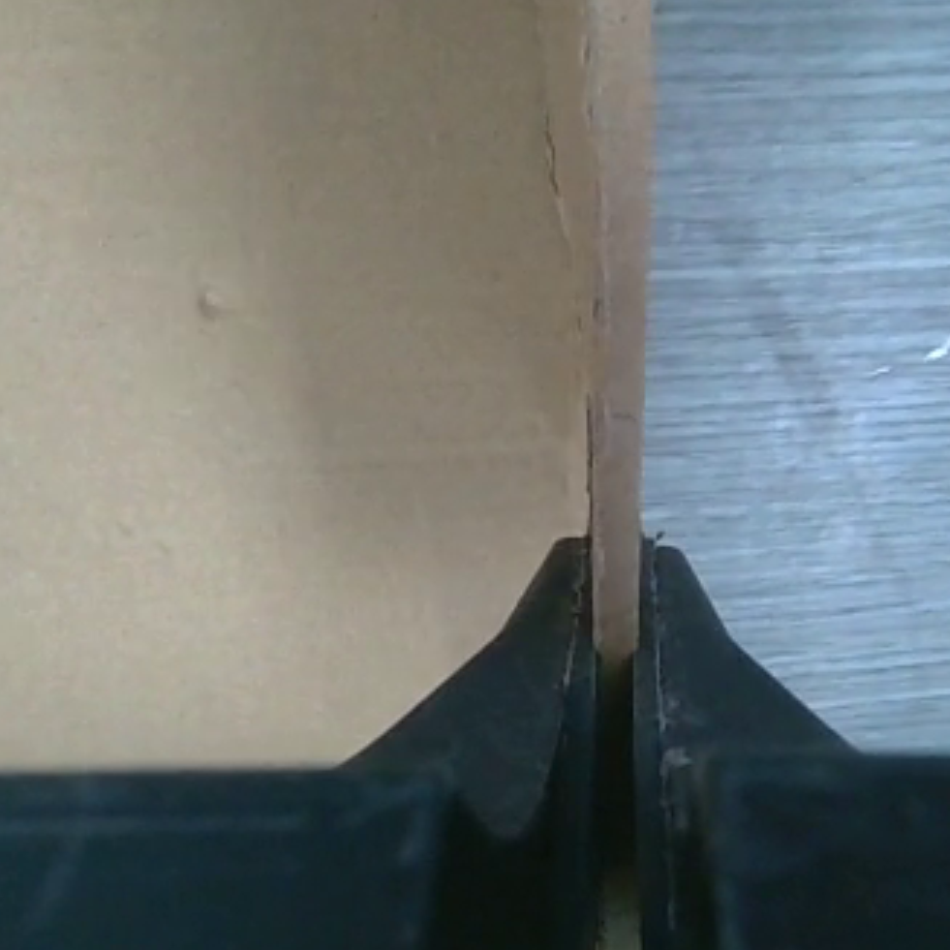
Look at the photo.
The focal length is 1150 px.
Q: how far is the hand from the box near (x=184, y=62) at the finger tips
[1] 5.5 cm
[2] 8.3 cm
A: [2]
